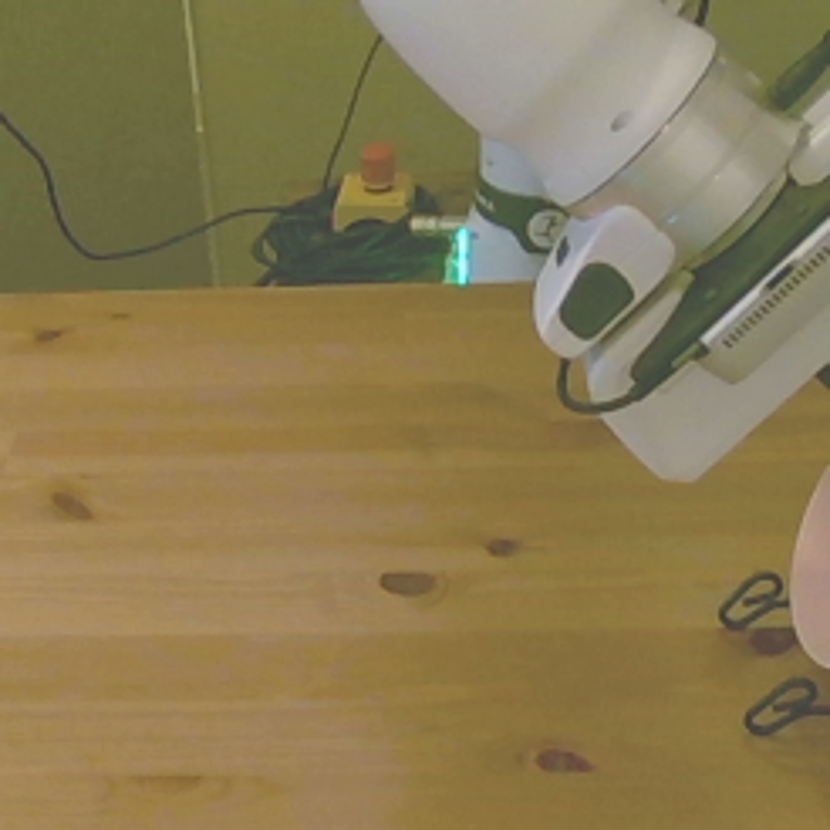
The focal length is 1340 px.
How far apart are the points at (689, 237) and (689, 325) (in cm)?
5.1
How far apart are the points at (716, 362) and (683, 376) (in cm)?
1.4
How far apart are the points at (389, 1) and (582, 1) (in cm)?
7.0
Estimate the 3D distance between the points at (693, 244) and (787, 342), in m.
0.068
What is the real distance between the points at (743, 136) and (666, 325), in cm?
8.3
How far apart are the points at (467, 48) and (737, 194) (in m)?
0.113
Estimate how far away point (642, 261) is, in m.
0.513
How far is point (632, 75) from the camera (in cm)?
48.8
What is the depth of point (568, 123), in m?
0.496
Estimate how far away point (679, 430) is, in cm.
55.7
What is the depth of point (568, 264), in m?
0.546
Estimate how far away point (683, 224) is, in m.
0.502
